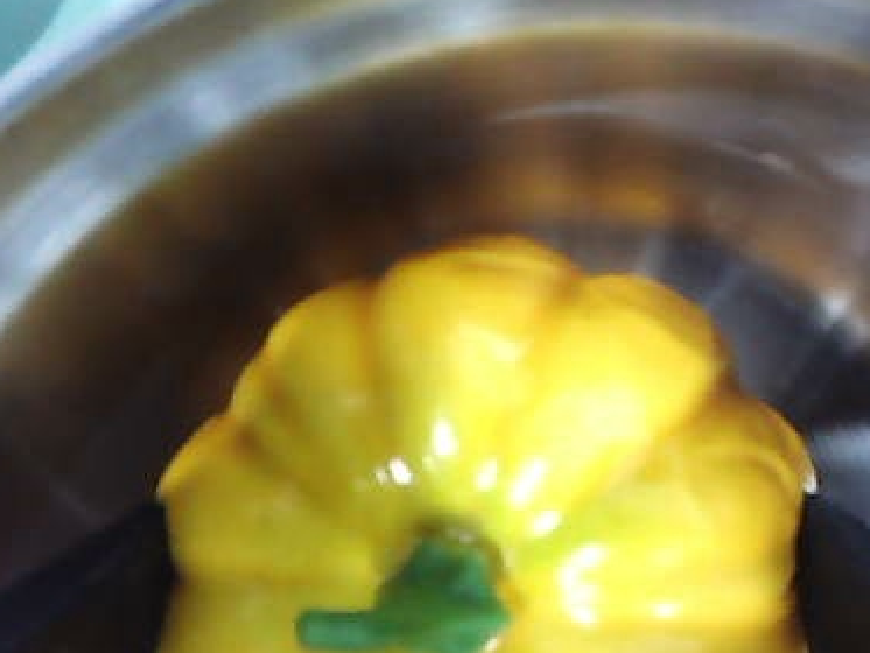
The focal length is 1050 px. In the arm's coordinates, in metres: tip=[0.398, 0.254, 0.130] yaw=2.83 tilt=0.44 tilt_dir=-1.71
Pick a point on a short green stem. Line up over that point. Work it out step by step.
Short green stem: at (437, 607)
Where the gripper would land: (486, 535)
Gap right in the picture: about -0.002 m
Gap up in the picture: about -0.003 m
Picture right, in the arm's axes = (cos(yaw), sin(yaw)) = (cos(2.83), sin(2.83)) = (-0.952, 0.307)
Picture up, in the arm's axes = (-sin(yaw), cos(yaw)) = (-0.307, -0.952)
Move = gap right * picture right + gap up * picture up = -0.002 * (-0.952, 0.307) + (-0.003) * (-0.307, -0.952) = (0.003, 0.002) m
New position = tip + move = (0.398, 0.254) + (0.003, 0.002) = (0.401, 0.256) m
Distance to move = sqrt(0.003^2 + 0.002^2) = 0.004 m
Already lined up (within 0.02 m)? 0.004 < 0.02, so yes
